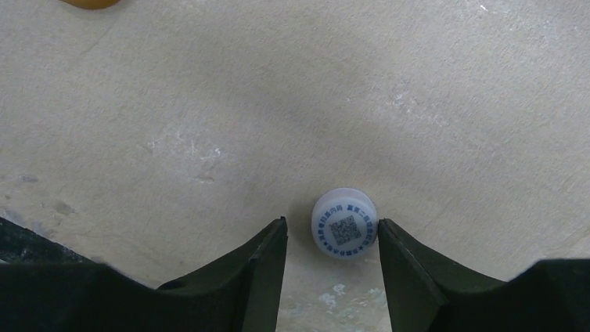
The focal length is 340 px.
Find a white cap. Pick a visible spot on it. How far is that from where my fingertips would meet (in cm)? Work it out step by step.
Where the fingertips would meet: at (332, 232), depth ≈ 14.6 cm
White cap: at (344, 216), depth ≈ 14.6 cm
Forward = object depth - fingertip depth = 14.6 - 14.6 = 0.0 cm
Right of the fingertips ≈ 0.5 cm
Down from the fingertips ≈ -0.7 cm
Distance = √(forward² + right² + down²) = √(0.0² + 0.5² + (-0.7)²) = 0.9 cm
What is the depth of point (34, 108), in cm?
15.0
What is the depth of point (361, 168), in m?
0.16
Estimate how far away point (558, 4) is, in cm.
14.4
